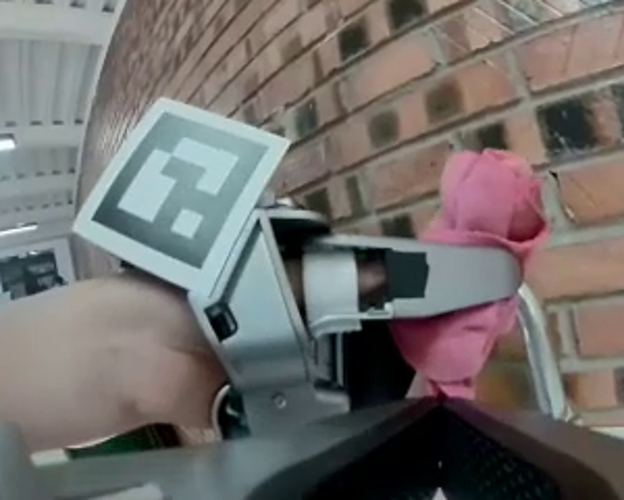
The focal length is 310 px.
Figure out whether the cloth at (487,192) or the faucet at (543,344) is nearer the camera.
In the comparison between the faucet at (543,344) and the cloth at (487,192), the closer to the camera is the cloth.
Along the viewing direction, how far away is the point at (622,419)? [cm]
Along the camera's viewing axis, the point at (622,419) is 17.4 centimeters out.
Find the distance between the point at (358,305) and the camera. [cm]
Seen from the camera, the point at (358,305) lies at a depth of 12.3 centimeters.
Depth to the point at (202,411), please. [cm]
The point at (202,411) is at a depth of 12.5 centimeters.
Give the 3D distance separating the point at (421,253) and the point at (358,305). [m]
Measured in 3D, the distance from the point at (421,253) to the point at (358,305) is 0.032 meters.
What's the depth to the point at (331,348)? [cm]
The point at (331,348) has a depth from the camera of 16.0 centimeters.
